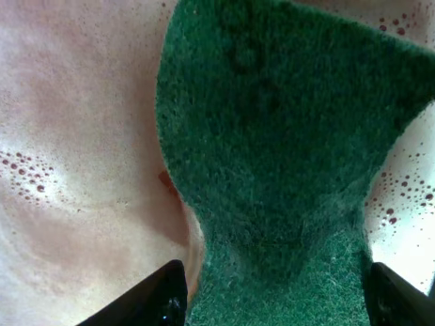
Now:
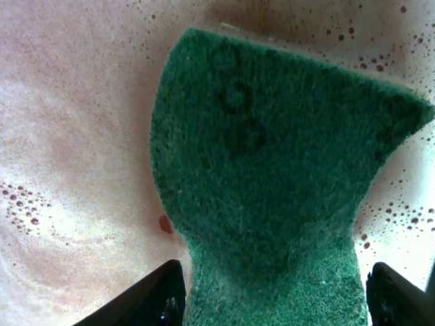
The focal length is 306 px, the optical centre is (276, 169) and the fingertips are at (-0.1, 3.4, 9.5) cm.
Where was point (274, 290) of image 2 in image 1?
[287, 267]
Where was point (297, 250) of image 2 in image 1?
[310, 224]
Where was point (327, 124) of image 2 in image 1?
[345, 86]
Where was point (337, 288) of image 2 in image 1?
[348, 264]
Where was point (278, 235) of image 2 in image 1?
[292, 207]
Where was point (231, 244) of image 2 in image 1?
[242, 218]
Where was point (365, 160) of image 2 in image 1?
[384, 127]
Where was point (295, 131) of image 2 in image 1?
[311, 92]
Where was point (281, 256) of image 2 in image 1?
[294, 230]
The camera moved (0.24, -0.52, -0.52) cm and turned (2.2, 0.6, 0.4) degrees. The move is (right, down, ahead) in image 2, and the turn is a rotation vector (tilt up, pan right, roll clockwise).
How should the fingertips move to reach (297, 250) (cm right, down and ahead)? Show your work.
Match in image 1: (310, 224)
Lens distortion: small
With the camera's turn undone = (310, 224) rotated by (-2.2, -0.6, -0.4) degrees = (307, 236)
Parallax in y = 236 - 250 = -14 px
Pixels from centre = 236 - 169 = 67 px
Depth = (focal length * move down - pixels from centre * move ahead) / parallax = (306 * (-0.52) - 67 * (-0.52)) / (-14) = (-159.12 - (-34.84)) / (-14) = -124.28 / (-14) = 8.9 cm
Right of the camera = (x - centre x) * depth / focal length = (297 - 276) * 8.9 / 306 = 0.6 cm
Down from the camera = (y - centre y) * depth / focal length = (250 - 169) * 8.9 / 306 = 2.4 cm
Offset = (right, down, depth) - fingertips = (0.6, 2.4, 8.9) - (-0.1, 3.4, 9.5) = (0.7, -1.0, -0.6) cm
Between the fingers? maybe
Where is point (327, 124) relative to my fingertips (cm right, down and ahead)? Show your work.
Match in image 1: (345, 86)
Lens distortion: small
With the camera's turn undone = (345, 86) rotated by (-2.2, -0.6, -0.4) degrees = (340, 98)
Parallax in y = 98 - 124 = -26 px
Pixels from centre = 98 - 169 = -71 px
Depth = (focal length * move down - pixels from centre * move ahead) / parallax = (306 * (-0.52) - (-71) * (-0.52)) / (-26) = (-159.12 - 36.92) / (-26) = -196.04 / (-26) = 7.5 cm
Right of the camera = (x - centre x) * depth / focal length = (327 - 276) * 7.5 / 306 = 1.2 cm
Down from the camera = (y - centre y) * depth / focal length = (124 - 169) * 7.5 / 306 = -1.1 cm
Offset = (right, down, depth) - fingertips = (1.2, -1.1, 7.5) - (-0.1, 3.4, 9.5) = (1.3, -4.5, -2.0) cm
Between the fingers? no
